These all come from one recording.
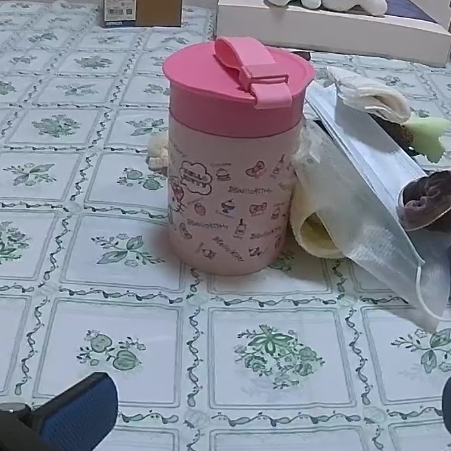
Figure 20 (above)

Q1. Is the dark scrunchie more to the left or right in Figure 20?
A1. right

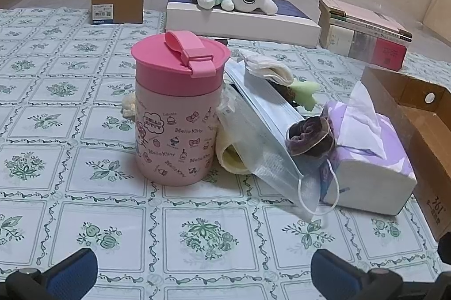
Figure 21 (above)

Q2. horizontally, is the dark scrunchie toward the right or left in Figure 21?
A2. right

